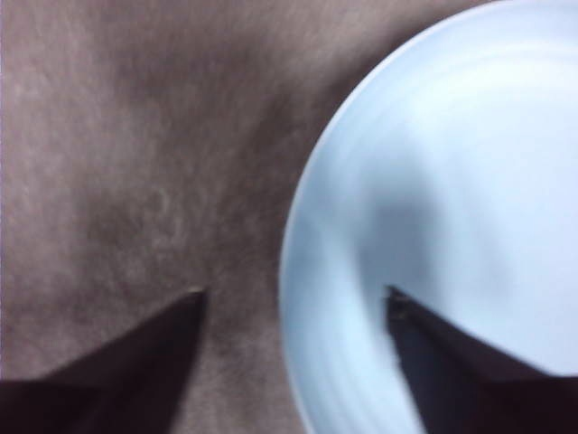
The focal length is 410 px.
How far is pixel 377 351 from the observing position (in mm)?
155

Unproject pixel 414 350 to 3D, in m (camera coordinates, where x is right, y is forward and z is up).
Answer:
(0.031, 0.110, -0.035)

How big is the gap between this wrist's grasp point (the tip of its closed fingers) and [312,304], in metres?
0.02

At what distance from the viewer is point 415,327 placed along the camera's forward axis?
0.352 feet

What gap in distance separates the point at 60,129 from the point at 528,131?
0.18 metres

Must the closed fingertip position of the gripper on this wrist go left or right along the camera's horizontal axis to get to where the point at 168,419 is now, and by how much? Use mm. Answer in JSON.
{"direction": "left", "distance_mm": 32}

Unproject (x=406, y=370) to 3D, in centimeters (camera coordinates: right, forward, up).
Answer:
(3.1, 11.6, -4.3)

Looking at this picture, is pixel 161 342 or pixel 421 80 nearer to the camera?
pixel 161 342

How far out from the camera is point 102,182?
15.8 cm

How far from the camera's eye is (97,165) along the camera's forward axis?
15.9 cm

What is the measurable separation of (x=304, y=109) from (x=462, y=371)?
11.5 cm

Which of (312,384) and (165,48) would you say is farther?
(165,48)

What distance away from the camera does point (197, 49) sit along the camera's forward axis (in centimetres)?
16.5

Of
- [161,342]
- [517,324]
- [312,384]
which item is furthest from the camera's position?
[517,324]

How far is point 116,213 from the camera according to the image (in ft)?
0.52

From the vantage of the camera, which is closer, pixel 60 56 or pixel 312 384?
pixel 312 384

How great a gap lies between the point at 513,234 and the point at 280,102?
106 mm

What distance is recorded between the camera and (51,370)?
0.492 ft

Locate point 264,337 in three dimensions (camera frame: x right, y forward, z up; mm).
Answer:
(-12, 156, -46)

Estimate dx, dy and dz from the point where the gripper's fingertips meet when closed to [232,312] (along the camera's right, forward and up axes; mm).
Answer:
(-24, 24, -9)

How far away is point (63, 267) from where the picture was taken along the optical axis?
154 millimetres

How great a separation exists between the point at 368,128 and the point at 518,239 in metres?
0.07

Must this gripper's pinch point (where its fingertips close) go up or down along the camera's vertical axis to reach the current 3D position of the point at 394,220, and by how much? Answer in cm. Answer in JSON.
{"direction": "up", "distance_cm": 2.6}

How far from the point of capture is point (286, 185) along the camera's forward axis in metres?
0.16

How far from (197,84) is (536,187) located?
0.464 ft

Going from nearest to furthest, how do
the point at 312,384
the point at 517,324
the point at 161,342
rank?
the point at 161,342
the point at 312,384
the point at 517,324

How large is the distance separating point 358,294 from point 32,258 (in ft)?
0.40
